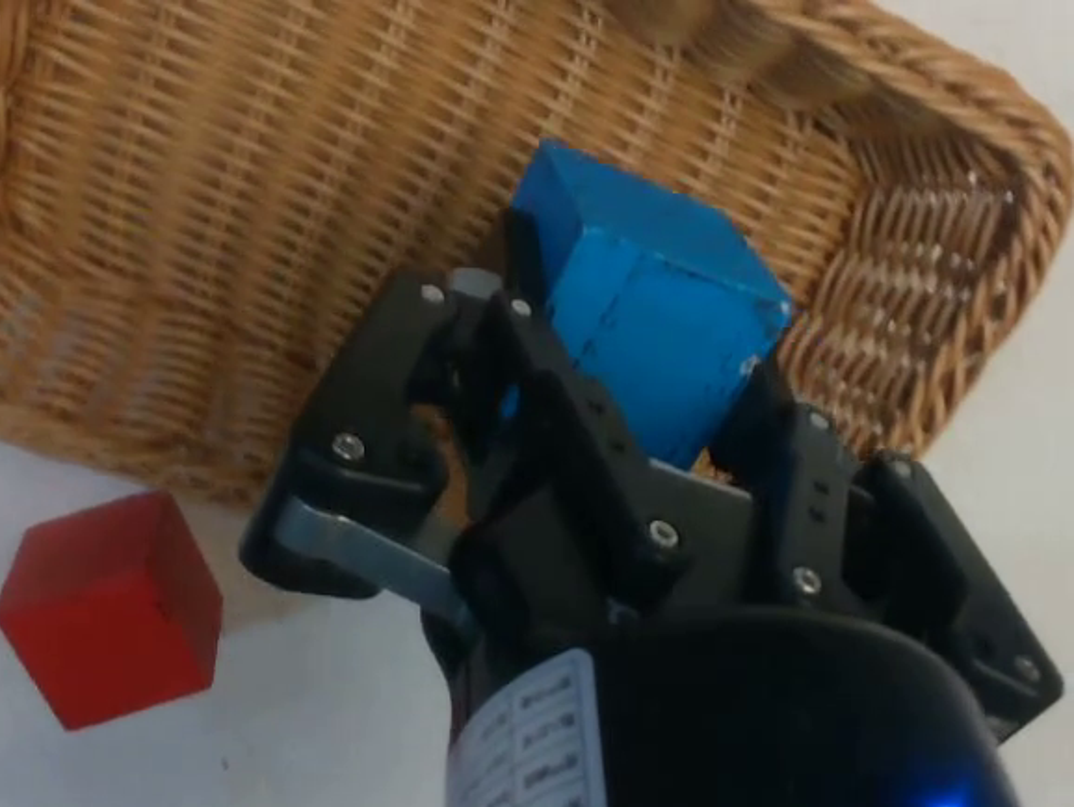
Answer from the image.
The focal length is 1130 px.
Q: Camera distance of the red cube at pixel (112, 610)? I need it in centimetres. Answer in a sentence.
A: Measured from the camera, the red cube at pixel (112, 610) is 34.3 centimetres away.
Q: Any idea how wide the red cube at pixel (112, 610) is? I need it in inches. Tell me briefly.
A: The red cube at pixel (112, 610) measures 2.7 inches across.
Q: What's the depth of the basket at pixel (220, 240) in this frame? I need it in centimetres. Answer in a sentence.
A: Along the camera's viewing axis, the basket at pixel (220, 240) is 32.9 centimetres out.
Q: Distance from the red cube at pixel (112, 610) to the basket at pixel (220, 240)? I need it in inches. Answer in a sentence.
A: As the crow flies, the basket at pixel (220, 240) to the red cube at pixel (112, 610) is 4.5 inches.
